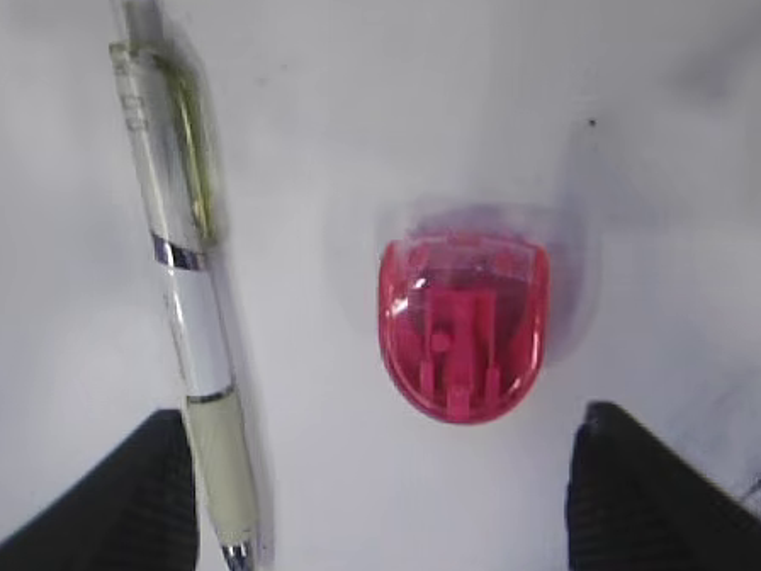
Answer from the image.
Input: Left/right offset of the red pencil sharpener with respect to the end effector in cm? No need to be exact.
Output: My estimate is 2 centimeters to the right.
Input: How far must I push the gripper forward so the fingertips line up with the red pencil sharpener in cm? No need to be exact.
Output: Approximately 6 centimeters.
